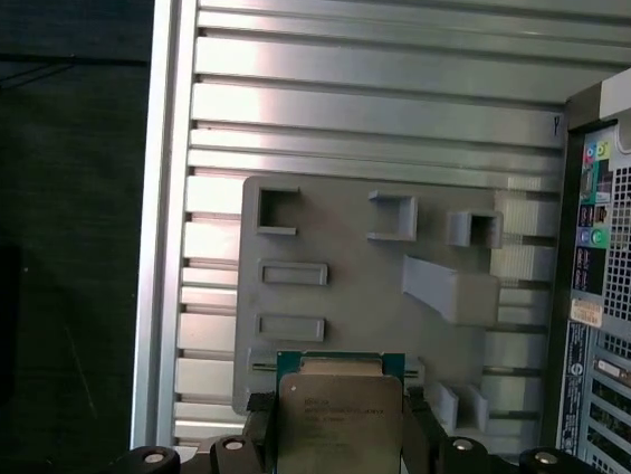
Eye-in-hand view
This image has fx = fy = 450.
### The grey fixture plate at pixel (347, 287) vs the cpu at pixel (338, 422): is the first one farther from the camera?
Yep

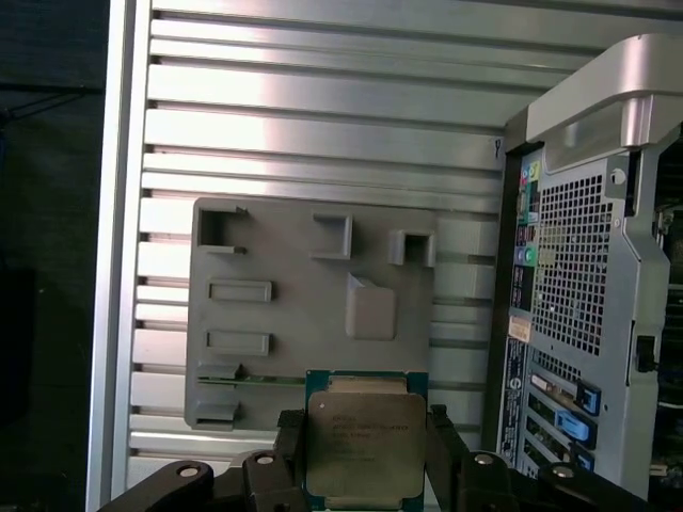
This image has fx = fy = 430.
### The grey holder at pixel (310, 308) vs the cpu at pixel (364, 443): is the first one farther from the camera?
Yep

